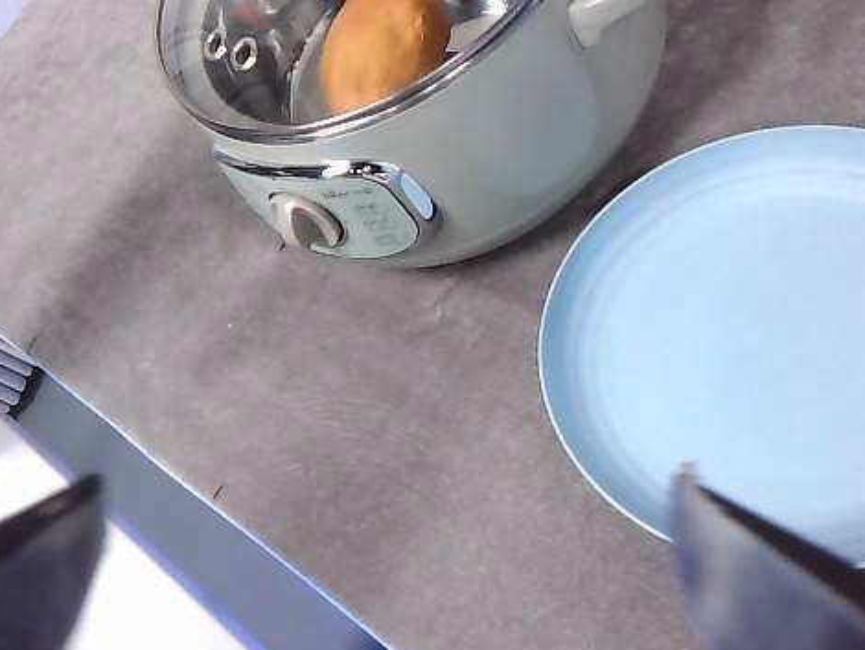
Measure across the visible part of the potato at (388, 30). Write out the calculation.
True span ≈ 7.4 cm
Endpoints: (319, 66), (444, 3)
Span in pixels = sqrt((444 - 319)^2 + (66 - 3)^2) = 140 px
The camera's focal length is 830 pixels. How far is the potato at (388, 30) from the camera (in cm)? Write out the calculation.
Depth = focal length * true span / span in pixels = 830 * 7.4 / 140 = 43.9 cm
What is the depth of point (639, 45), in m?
0.388
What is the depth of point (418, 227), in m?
0.397
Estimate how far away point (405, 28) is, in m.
0.418
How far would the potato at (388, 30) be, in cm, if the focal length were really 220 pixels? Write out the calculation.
Depth = focal length * true span / span in pixels = 220 * 7.4 / 140 = 11.6 cm
